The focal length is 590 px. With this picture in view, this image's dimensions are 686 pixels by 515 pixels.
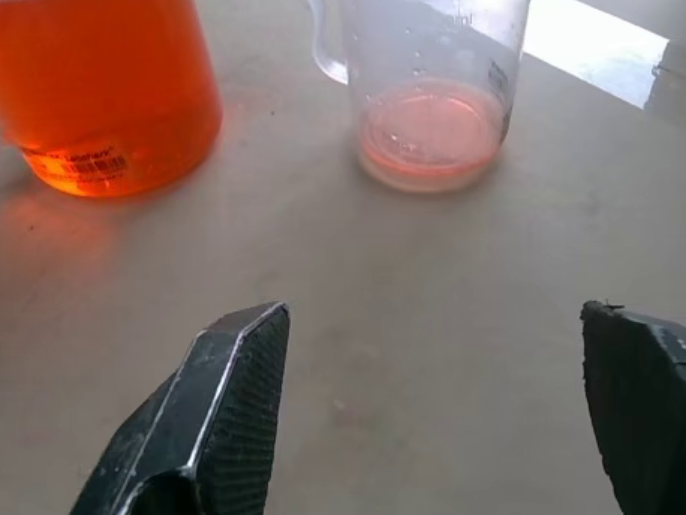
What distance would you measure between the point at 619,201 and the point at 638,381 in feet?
0.55

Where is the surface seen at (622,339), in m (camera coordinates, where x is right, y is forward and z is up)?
(0.040, 0.083, -0.012)

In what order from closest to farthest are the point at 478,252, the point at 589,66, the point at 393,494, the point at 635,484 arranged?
the point at 635,484 → the point at 393,494 → the point at 478,252 → the point at 589,66

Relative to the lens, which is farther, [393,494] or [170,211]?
[170,211]

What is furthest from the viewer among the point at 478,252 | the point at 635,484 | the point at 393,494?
the point at 478,252

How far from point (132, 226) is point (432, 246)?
0.12 meters

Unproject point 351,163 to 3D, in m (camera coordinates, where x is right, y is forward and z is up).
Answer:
(0.004, 0.252, 0.039)

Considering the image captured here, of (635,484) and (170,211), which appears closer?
(635,484)

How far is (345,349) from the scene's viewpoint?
0.629 ft

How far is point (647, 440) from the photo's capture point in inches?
2.88

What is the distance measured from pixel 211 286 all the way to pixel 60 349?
5.3 cm

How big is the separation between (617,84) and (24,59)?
0.24 meters

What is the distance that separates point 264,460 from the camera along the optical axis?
0.08 m

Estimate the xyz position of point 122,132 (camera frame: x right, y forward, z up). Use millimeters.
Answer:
(-81, 224, 45)

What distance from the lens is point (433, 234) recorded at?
0.732ft

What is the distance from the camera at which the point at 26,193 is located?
0.25 metres

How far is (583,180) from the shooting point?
0.23m

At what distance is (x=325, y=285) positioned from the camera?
0.692ft

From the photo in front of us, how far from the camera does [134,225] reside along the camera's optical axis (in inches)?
9.43

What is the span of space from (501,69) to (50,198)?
186 millimetres

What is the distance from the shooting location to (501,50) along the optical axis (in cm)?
21.2

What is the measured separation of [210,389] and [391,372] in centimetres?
12.2
